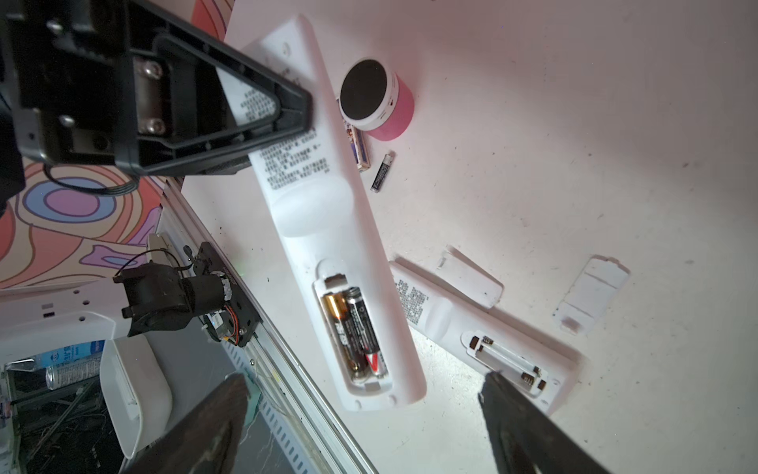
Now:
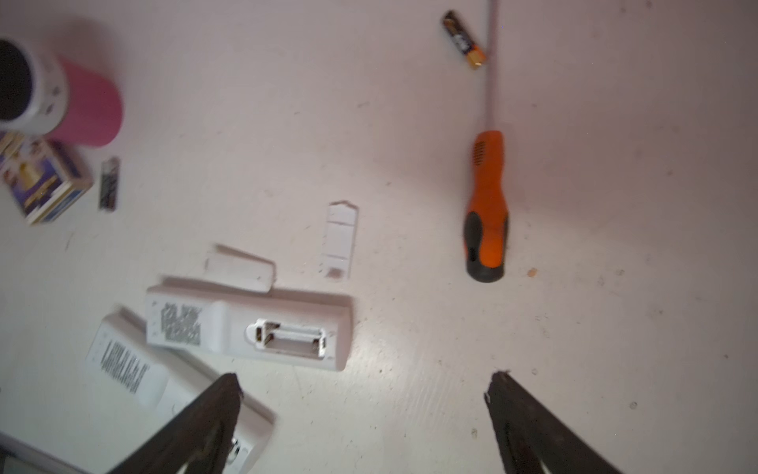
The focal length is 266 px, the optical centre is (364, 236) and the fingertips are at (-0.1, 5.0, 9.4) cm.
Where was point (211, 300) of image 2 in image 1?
[438, 294]
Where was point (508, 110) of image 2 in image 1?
out of view
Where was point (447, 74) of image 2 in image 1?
out of view
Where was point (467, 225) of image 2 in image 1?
out of view
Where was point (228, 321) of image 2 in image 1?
[449, 318]
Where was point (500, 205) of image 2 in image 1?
out of view
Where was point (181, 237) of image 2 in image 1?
[424, 231]
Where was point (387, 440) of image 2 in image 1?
out of view
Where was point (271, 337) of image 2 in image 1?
[480, 348]
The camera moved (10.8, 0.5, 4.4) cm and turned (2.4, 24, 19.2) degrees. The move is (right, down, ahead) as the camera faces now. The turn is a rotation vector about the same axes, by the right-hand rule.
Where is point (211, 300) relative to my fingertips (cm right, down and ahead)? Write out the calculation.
Same point in image 1: (438, 294)
Lens distortion: small
Without the rotation = (438, 294) rotated by (-2.4, -24, -19.2) degrees = (343, 295)
Parallax in x = 343 − 211 = 132 px
Pixels from centre = 343 − 364 = -21 px
Depth = (focal length × move right − pixels from centre × move ahead) ÷ parallax = (266 × 10.8 − (-21) × 4.4) ÷ 132 = (2872.8 − (-92.4)) ÷ 132 = 2965.2 ÷ 132 = 22.5 cm
Right of the camera ≈ -13.0 cm
Down from the camera ≈ 5.0 cm
From the fingertips = (right, down, depth) − fingertips = (-13.0, 5.0, 22.5) − (-0.1, 5.0, 9.4) = (-12.9, 0.0, 13.1) cm
Between the fingers? no
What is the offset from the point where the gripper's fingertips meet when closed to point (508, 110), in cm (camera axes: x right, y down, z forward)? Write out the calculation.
Same point in image 1: out of view, so can't triangulate
Depth ≈ 20.2 cm
Right of the camera ≈ 11.0 cm
Down from the camera ≈ -9.1 cm
From the fingertips = (right, down, depth) − fingertips = (11.0, -9.1, 20.2) − (-0.1, 5.0, 9.4) = (11.1, -14.1, 10.8) cm
Between the fingers? no
